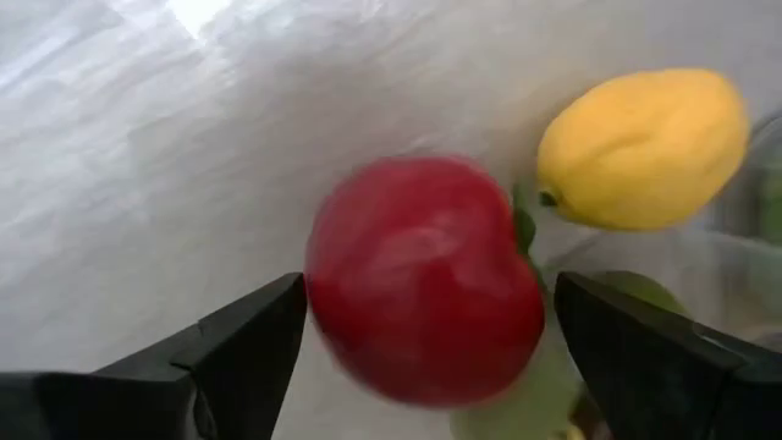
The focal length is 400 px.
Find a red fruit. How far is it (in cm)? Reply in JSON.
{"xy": [422, 280], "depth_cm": 8.6}
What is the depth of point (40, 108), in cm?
10.9
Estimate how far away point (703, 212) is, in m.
0.192
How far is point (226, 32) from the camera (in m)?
0.114
